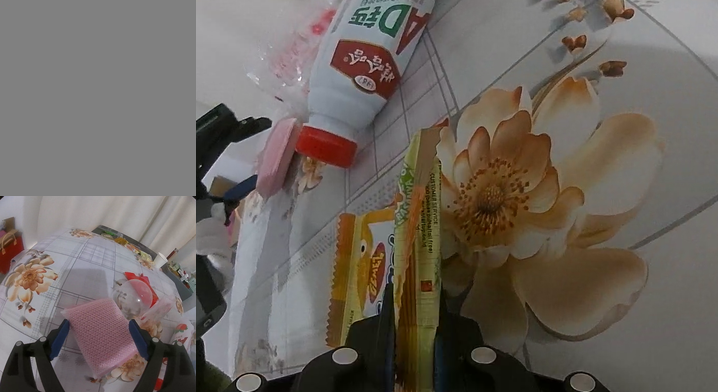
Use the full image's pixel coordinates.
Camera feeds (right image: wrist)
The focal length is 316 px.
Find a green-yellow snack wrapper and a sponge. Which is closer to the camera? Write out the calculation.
Green-yellow snack wrapper: pixel (418, 271), depth ≈ 10.4 cm
Sponge: pixel (278, 157), depth ≈ 31.2 cm
Compare the depths: 10.4 < 31.2
Closer: green-yellow snack wrapper
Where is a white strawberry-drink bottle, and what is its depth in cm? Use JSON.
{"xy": [384, 39], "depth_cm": 18.6}
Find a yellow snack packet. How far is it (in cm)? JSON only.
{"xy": [361, 260], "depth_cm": 17.1}
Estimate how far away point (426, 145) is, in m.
0.110
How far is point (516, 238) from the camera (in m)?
0.115
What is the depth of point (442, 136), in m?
0.164
